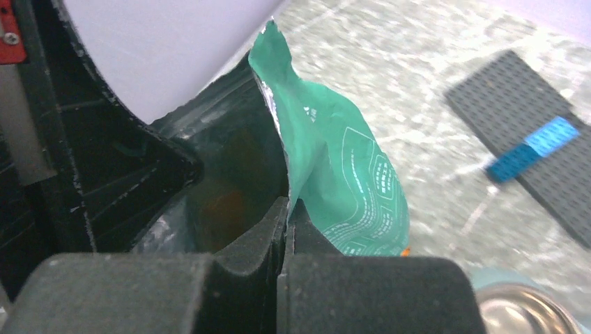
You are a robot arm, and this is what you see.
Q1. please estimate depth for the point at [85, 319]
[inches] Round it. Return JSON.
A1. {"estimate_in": 1}

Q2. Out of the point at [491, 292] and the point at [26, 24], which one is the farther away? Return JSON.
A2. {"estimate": "point at [491, 292]"}

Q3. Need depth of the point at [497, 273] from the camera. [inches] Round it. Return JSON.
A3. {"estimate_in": 16}

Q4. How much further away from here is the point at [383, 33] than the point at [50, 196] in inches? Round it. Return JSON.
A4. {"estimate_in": 18}

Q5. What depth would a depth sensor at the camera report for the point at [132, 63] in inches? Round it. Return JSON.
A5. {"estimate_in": 19}

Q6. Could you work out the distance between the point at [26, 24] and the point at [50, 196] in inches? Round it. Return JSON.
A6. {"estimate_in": 2}

